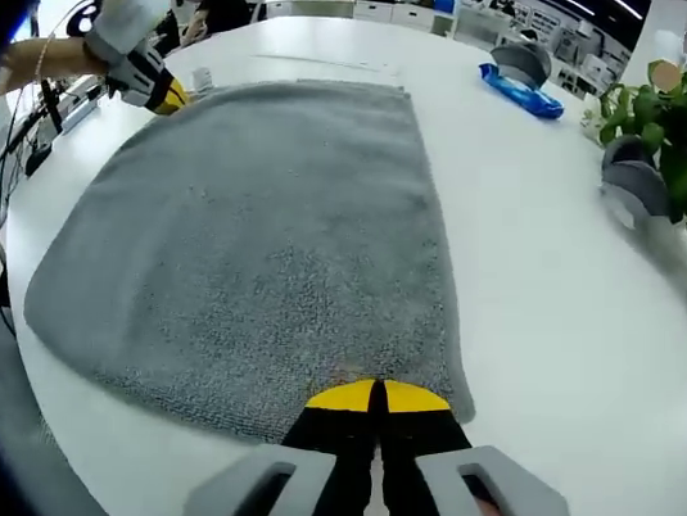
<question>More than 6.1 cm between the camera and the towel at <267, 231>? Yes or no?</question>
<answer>Yes</answer>
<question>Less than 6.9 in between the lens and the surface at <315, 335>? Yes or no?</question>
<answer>Yes</answer>
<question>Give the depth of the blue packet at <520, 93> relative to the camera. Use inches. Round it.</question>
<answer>Somewhere near 13 in.</answer>
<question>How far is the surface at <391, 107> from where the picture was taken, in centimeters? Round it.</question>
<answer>25 cm from the camera.</answer>
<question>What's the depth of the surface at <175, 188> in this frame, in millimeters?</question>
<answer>Close to 167 mm.</answer>
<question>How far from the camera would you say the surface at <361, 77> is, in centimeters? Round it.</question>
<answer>Maybe 32 cm.</answer>
